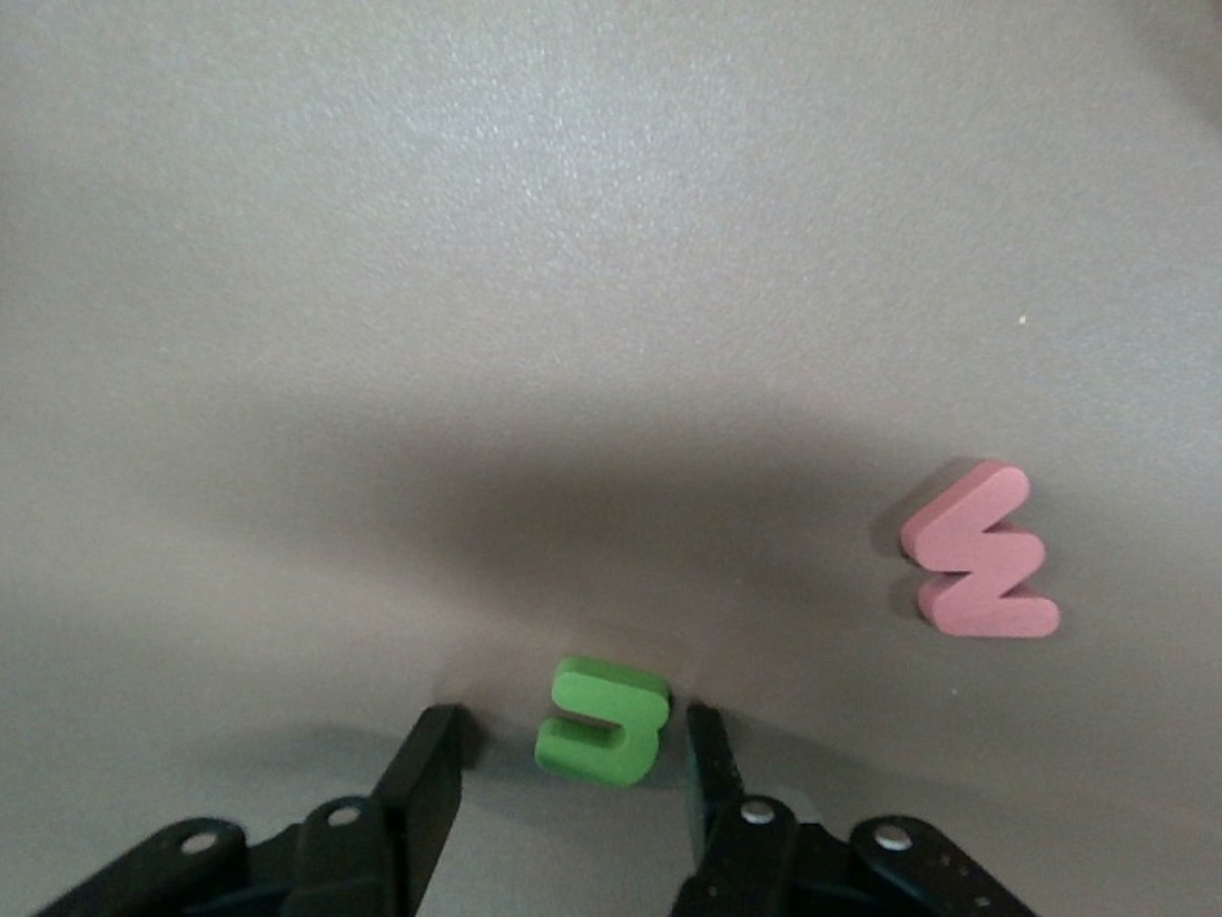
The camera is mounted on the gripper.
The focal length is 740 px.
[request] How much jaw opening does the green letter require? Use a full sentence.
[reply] To fit around the green letter, the fingers should spread 2.2 cm.
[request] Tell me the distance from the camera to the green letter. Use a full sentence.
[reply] The green letter sits 14.8 cm from the camera.
